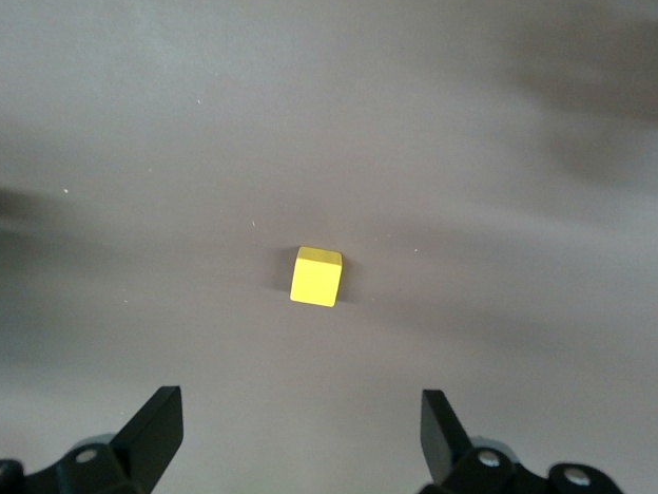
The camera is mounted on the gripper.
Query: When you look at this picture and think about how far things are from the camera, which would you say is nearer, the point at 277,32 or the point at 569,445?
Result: the point at 277,32
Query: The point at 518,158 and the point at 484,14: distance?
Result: approximately 15.3 centimeters
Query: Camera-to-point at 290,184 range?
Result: approximately 46.6 centimeters
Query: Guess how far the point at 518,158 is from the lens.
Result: approximately 44.9 centimeters
